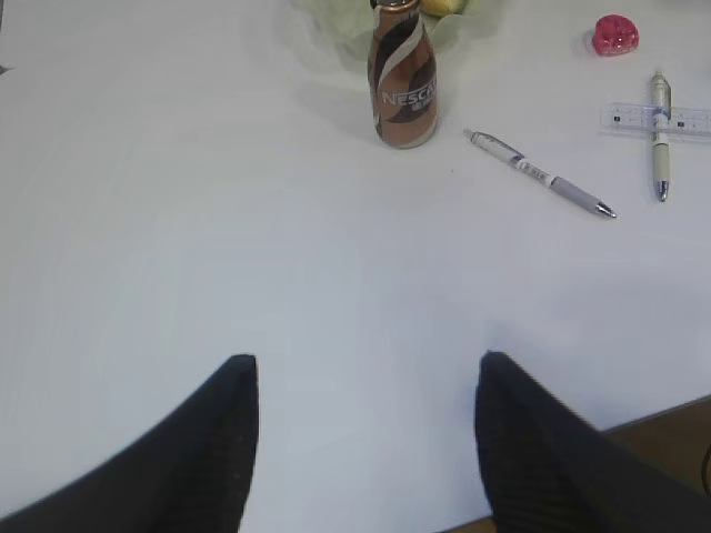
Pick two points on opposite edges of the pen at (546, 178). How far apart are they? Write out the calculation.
Physical size ≈ 14.9 cm
Opposite edges: (466, 130), (614, 218)
Apparent size = √((614 − 466)² + (218 − 130)²) = 172 px
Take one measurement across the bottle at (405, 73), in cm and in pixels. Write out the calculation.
Physical size ≈ 5.5 cm
Opposite edges: (368, 75), (435, 73)
Apparent size = √((435 − 368)² + (75 − 73)²) = 67 px
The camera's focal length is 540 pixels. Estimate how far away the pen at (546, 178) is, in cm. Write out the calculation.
Depth = focal length × physical size ÷ apparent size = 540 × 14.9 ÷ 172 = 46.8 cm
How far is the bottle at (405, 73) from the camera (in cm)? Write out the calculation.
Depth = focal length × physical size ÷ apparent size = 540 × 5.5 ÷ 67 = 44.3 cm
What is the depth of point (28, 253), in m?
0.50
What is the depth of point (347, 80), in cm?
55.9
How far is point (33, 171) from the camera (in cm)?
55.3
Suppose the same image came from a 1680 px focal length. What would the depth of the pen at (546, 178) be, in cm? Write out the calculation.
Depth = focal length × physical size ÷ apparent size = 1680 × 14.9 ÷ 172 = 145.5 cm
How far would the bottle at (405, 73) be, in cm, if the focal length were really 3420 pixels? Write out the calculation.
Depth = focal length × physical size ÷ apparent size = 3420 × 5.5 ÷ 67 = 280.7 cm
